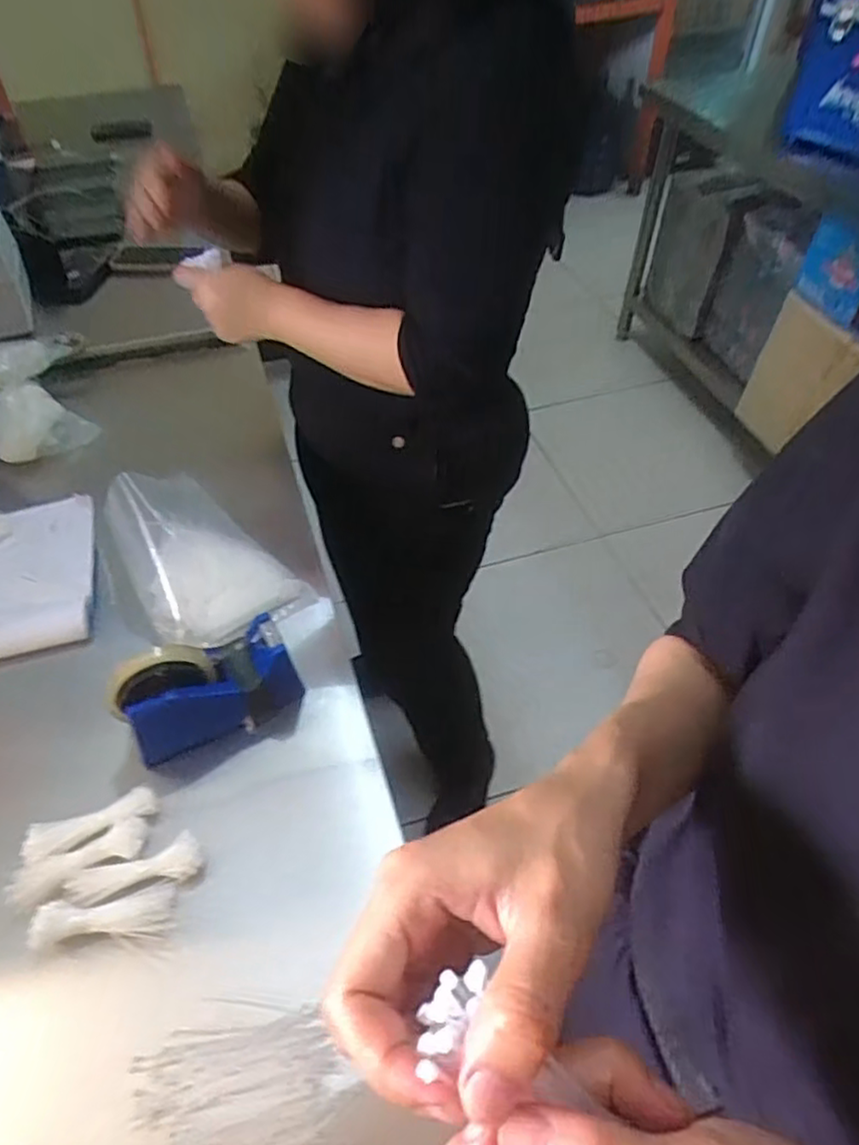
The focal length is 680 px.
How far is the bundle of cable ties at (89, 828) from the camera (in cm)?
57.3
